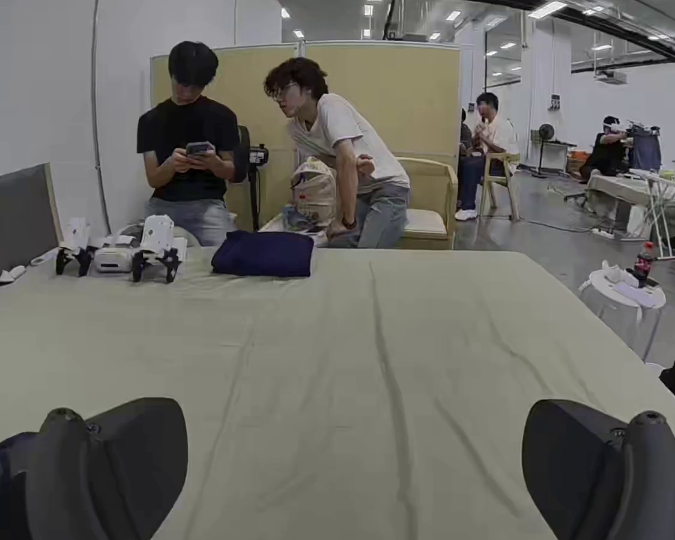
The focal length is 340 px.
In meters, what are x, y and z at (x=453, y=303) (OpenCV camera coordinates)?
(0.298, 0.090, 0.846)

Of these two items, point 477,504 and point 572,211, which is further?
point 572,211

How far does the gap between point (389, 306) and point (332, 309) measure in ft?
0.461

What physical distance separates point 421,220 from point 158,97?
1.825 meters

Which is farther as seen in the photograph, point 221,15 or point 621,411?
point 221,15

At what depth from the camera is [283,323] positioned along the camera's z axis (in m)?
0.780

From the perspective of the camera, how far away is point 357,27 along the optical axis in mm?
5595

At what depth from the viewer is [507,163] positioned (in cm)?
295.9

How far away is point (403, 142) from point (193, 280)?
150.2 cm

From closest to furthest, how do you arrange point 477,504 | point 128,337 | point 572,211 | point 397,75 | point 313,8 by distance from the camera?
point 477,504
point 128,337
point 397,75
point 572,211
point 313,8

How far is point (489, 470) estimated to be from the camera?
0.404 metres

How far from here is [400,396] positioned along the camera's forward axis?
0.562 metres

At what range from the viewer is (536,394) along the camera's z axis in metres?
0.529

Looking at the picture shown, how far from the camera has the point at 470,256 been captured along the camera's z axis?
45.24 inches

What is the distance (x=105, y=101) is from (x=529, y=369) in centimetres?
221.9

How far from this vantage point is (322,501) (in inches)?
15.15

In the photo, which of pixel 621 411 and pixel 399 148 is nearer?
pixel 621 411

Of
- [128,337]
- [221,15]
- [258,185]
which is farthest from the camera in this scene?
[221,15]

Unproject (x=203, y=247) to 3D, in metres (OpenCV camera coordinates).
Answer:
(-0.514, -0.079, 1.244)

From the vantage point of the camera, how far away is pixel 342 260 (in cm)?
111.6

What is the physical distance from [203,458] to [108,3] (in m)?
2.223

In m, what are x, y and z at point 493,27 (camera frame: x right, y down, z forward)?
(3.285, -5.124, 5.500)

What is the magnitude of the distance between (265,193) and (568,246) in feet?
8.313
